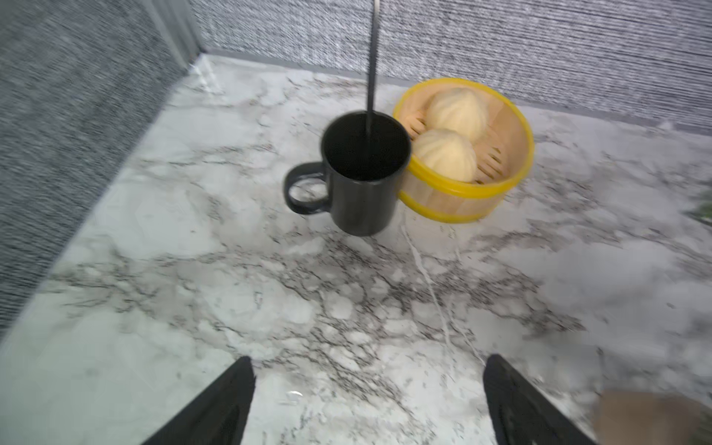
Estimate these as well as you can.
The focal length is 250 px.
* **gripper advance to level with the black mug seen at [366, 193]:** 13.6 cm
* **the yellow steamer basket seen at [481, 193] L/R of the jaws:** right
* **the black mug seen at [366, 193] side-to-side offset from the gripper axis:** right 0.2 cm
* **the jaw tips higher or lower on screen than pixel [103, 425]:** higher
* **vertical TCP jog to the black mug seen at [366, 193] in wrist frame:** up 1.7 cm
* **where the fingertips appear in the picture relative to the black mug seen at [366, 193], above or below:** below
